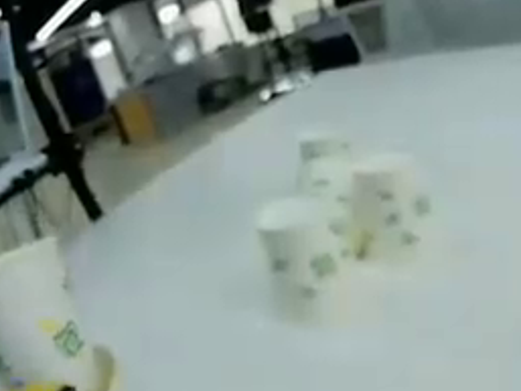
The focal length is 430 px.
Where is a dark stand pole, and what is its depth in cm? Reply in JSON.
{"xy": [63, 148], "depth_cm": 75.7}
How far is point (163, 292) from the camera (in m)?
0.419
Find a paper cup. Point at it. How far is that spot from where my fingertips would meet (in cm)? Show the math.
Where the fingertips would meet: at (343, 381), depth: about 12.8 cm
Paper cup: at (392, 203), depth: about 31.6 cm
Ahead = object depth - fingertip depth = 31.6 - 12.8 = 18.8 cm
Right of the fingertips: about 5.1 cm
Down from the fingertips: about -5.7 cm
Total distance = sqrt(ahead^2 + right^2 + down^2) = sqrt(18.8^2 + 5.1^2 + (-5.7)^2) = 20.3 cm
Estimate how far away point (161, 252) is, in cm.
50.6
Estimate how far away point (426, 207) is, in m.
0.333
